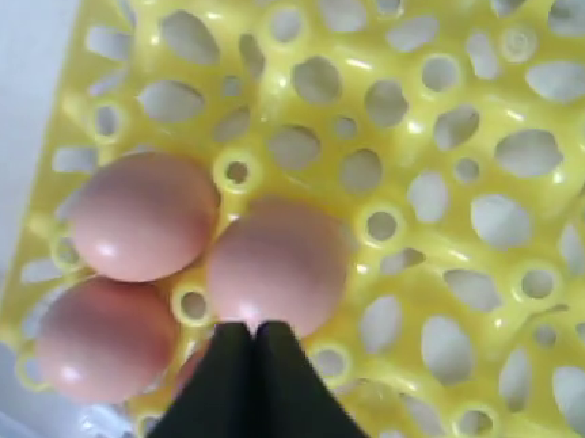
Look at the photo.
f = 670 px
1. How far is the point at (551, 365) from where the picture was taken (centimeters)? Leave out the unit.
22.3
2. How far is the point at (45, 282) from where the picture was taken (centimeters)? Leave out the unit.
25.9
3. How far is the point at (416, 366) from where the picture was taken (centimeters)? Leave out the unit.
21.2
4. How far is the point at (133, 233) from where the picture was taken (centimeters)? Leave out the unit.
20.0
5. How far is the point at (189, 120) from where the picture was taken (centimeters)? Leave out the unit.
23.1
